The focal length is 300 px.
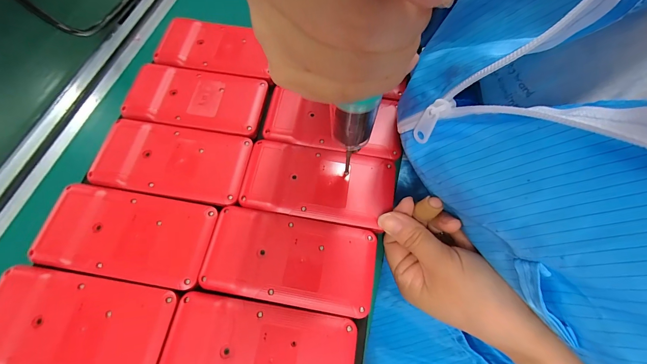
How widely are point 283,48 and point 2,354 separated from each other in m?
0.250

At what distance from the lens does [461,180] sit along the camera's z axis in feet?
0.617

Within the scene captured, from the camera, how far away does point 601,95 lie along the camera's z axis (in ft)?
0.504

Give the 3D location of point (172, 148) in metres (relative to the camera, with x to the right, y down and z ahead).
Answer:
(-0.125, -0.028, 0.248)

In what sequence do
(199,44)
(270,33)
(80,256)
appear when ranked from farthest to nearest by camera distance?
(199,44) > (80,256) > (270,33)

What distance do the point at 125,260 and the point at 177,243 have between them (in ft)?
0.118

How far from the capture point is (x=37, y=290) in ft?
0.658

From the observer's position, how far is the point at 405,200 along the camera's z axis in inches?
8.86

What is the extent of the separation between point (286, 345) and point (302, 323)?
0.053 feet

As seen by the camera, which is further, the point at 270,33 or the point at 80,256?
the point at 80,256

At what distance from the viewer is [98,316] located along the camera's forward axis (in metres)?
0.195

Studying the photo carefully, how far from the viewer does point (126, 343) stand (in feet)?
0.618

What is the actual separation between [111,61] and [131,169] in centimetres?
16.3

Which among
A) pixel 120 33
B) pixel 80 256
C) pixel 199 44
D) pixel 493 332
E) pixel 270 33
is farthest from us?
pixel 120 33

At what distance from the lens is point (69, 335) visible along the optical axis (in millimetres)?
189

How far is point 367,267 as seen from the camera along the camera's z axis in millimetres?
215

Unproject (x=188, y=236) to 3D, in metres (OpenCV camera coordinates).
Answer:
(-0.099, 0.040, 0.219)

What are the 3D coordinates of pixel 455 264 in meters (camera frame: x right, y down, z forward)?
(0.085, 0.053, 0.192)

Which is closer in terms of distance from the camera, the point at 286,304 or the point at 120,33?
the point at 286,304

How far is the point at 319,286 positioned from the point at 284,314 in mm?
29

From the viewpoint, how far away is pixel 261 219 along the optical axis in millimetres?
226

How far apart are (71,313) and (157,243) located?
6.4cm

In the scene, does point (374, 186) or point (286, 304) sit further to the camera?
point (374, 186)
